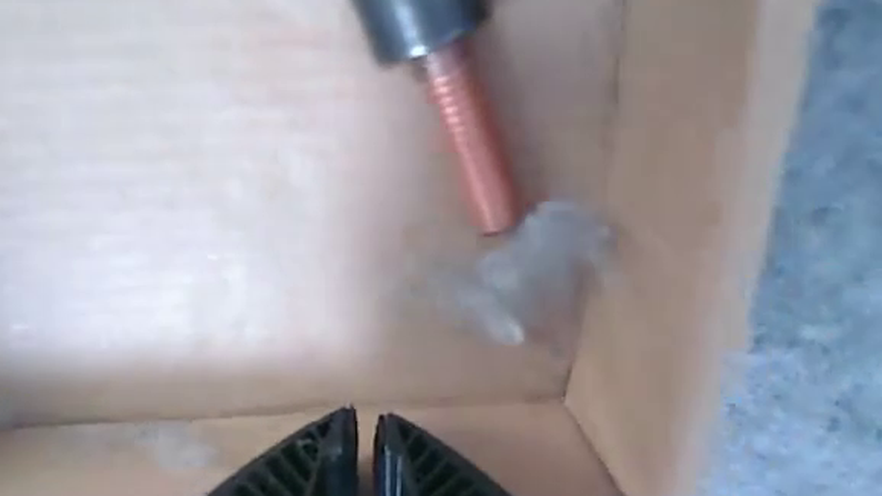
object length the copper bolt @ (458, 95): 32 mm
